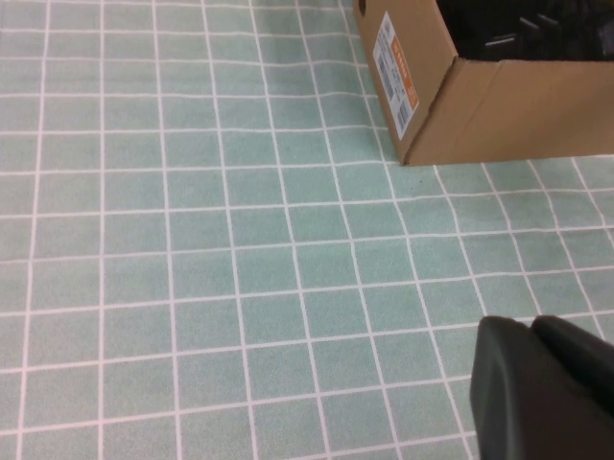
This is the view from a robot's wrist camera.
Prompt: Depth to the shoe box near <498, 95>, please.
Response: 0.431 m

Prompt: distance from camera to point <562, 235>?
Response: 0.486 m

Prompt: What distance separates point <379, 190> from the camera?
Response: 0.482 m

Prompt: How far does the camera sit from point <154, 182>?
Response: 0.454 m

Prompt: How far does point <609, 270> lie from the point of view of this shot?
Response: 0.475 m

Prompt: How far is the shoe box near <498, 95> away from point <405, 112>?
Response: 0.075 m

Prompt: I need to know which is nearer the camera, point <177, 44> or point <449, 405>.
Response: Point <449, 405>

